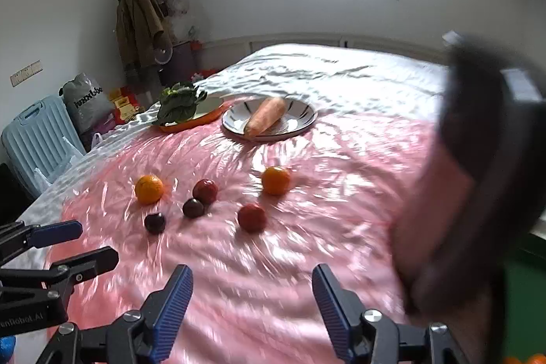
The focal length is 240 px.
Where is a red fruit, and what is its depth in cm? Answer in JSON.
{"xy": [252, 217], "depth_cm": 26.2}
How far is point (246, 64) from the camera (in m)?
0.940
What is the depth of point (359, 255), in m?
0.224
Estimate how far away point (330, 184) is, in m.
0.296
